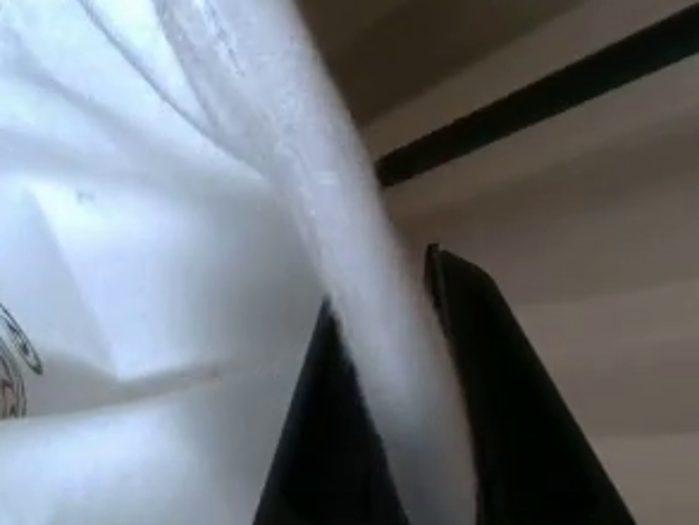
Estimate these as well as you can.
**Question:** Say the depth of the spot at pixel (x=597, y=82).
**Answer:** 13.9 inches.

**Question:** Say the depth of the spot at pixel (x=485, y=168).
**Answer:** 28.8 inches.

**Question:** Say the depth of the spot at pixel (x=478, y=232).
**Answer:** 30.5 inches.

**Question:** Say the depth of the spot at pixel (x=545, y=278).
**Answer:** 29.4 inches.

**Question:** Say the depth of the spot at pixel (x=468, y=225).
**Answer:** 30.7 inches.

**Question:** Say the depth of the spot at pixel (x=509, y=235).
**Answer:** 29.5 inches.

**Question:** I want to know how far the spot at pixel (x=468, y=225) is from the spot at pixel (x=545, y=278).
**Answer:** 3.7 inches.

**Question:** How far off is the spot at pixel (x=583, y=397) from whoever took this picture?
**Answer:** 31.1 inches.

